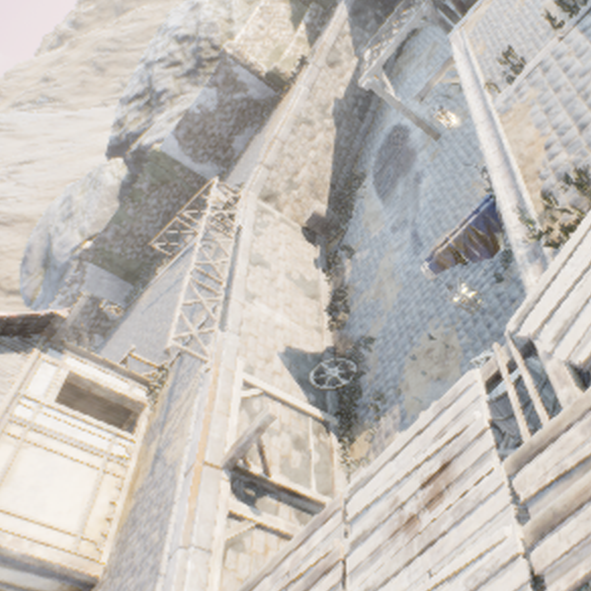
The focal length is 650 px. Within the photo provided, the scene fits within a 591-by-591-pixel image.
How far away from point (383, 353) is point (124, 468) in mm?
6496

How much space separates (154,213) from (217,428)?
22.0 metres

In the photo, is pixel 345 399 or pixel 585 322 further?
pixel 345 399

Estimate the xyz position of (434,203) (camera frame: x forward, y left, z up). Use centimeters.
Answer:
(1779, -396, 263)

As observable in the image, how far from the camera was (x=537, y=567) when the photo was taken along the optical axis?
14.3ft

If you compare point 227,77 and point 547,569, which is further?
point 227,77

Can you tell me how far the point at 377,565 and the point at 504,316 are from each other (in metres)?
7.35

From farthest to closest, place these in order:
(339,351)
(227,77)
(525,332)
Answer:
(227,77) > (339,351) > (525,332)

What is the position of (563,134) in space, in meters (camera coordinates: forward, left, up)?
(7.28, -3.25, 1.96)

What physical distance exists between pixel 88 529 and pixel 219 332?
15.4 feet

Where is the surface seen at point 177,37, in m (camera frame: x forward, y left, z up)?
(39.62, 6.67, 15.39)

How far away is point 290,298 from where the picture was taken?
1959 centimetres

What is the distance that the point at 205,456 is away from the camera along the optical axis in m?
12.6

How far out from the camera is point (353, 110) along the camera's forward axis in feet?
90.8

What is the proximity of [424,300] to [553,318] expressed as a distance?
9.95m

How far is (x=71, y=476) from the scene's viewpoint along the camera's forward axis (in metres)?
15.6

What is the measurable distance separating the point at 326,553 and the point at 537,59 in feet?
23.7

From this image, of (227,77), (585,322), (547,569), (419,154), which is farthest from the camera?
(227,77)

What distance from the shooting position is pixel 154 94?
128ft

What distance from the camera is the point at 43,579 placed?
14.1 m

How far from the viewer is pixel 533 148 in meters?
7.76

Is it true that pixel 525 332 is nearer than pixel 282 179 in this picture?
Yes

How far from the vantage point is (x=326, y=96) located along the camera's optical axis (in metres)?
27.2
